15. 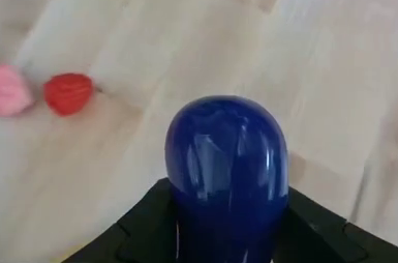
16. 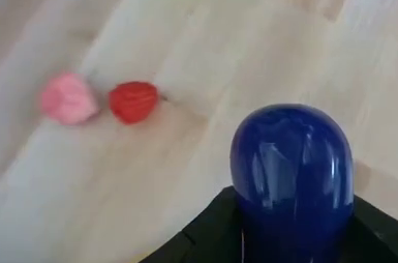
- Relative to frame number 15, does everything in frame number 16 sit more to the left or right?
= right
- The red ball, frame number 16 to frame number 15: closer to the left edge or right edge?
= left edge
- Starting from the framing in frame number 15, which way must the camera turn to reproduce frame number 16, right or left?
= left
